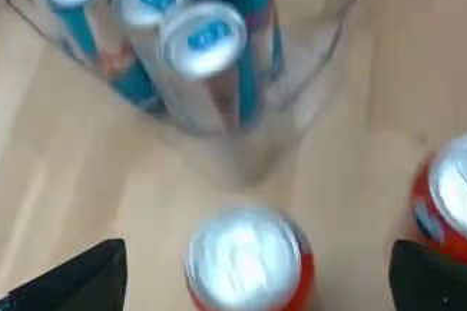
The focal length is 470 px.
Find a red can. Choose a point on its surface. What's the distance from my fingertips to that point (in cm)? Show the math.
Where the fingertips would meet: at (246, 265), depth ≈ 11.0 cm
Red can: at (245, 270), depth ≈ 21.3 cm
Forward = object depth - fingertip depth = 21.3 - 11.0 = 10.3 cm
Right of the fingertips ≈ 0.9 cm
Down from the fingertips ≈ 2.0 cm
Straight-line distance = sqrt(forward^2 + right^2 + down^2) = sqrt(10.3^2 + 0.9^2 + 2.0^2) = 10.5 cm
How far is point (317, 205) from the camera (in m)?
0.345
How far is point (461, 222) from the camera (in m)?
0.199
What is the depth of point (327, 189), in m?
0.348
